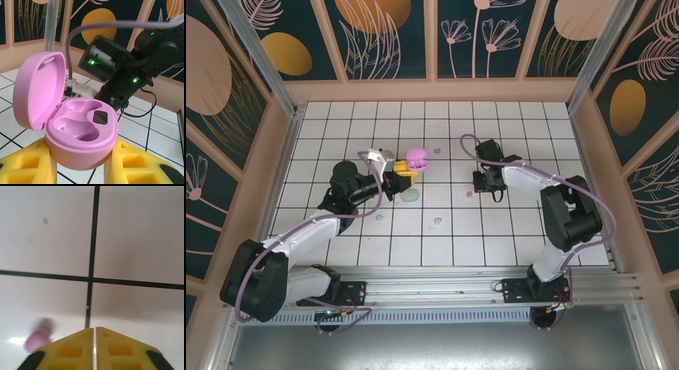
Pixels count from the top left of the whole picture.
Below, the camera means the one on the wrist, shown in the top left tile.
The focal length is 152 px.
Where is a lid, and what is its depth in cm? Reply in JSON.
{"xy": [36, 92], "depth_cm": 9.2}
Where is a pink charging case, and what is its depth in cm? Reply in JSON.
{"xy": [83, 132], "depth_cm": 8.4}
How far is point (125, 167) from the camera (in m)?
0.063
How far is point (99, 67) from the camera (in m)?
0.263
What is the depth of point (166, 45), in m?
0.221
